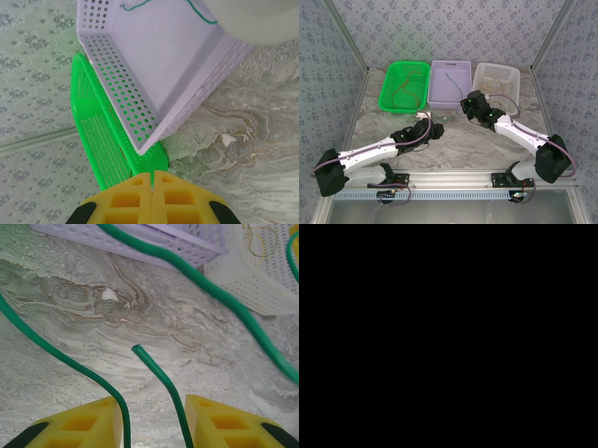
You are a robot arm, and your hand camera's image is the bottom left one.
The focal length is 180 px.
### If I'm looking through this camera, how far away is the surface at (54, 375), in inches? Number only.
7.4

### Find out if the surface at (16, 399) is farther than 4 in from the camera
yes

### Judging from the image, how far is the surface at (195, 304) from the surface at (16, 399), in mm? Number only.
274

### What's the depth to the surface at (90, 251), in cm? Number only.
24.1

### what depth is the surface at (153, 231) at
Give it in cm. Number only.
20.4

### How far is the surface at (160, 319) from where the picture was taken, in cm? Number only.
27.2

